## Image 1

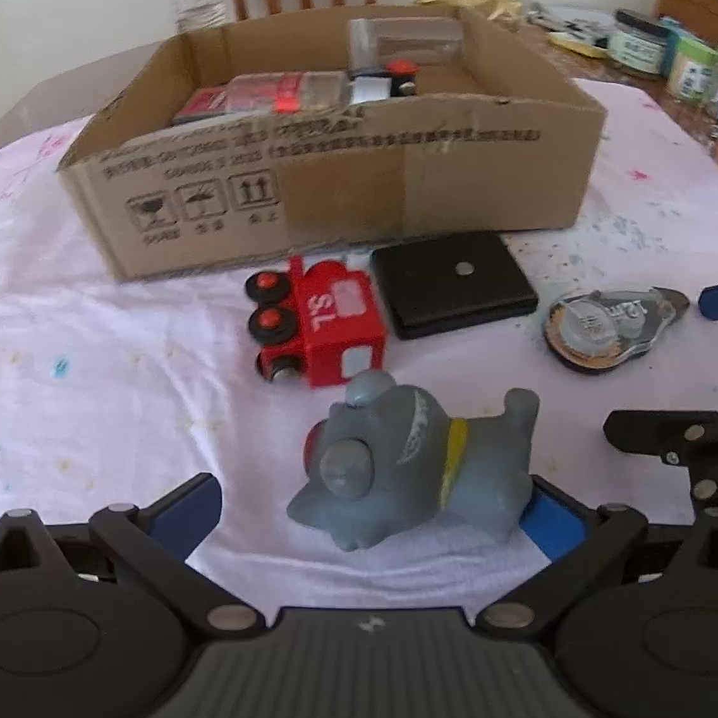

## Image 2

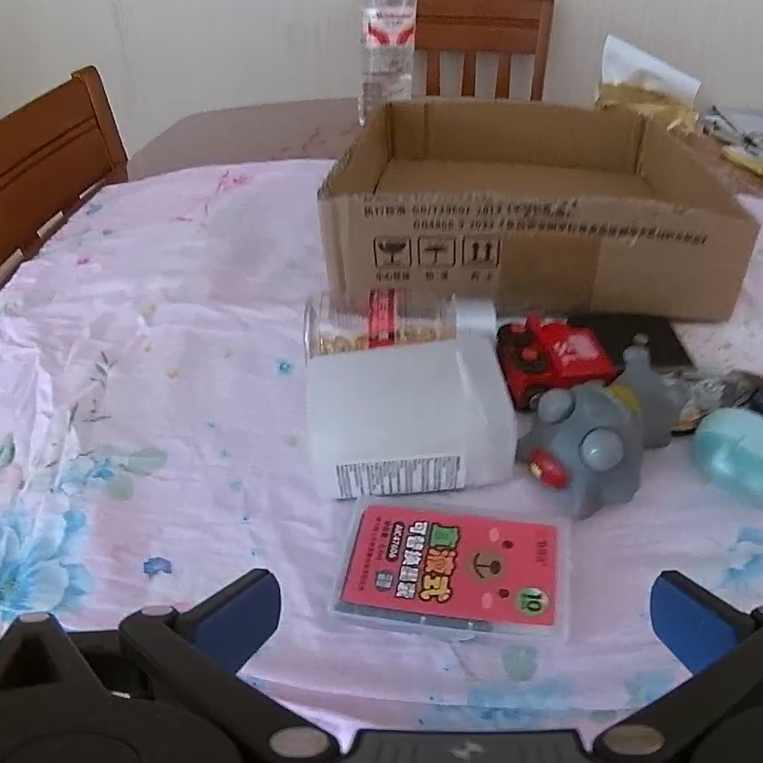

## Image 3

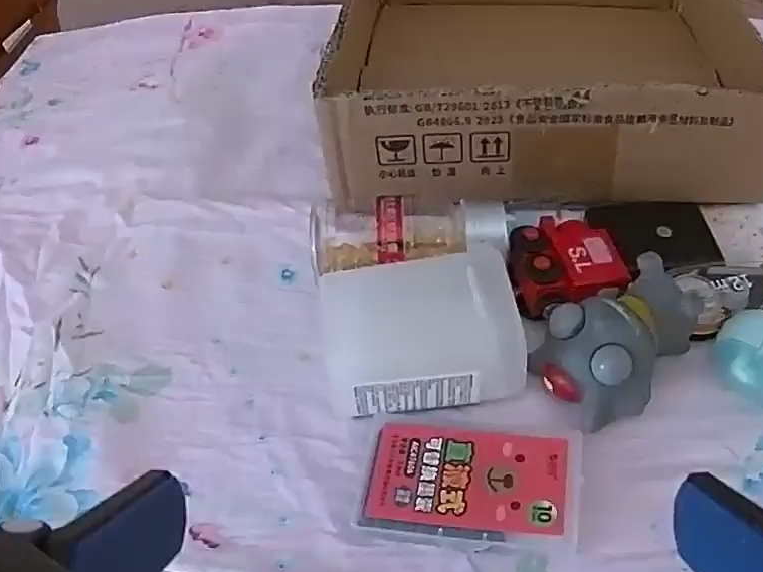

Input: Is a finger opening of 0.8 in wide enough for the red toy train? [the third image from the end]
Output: no
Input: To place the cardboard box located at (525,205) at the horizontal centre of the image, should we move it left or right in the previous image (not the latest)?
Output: left
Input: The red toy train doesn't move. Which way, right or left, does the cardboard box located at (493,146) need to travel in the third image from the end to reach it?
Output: left
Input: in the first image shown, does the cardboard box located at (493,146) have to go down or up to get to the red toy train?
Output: down
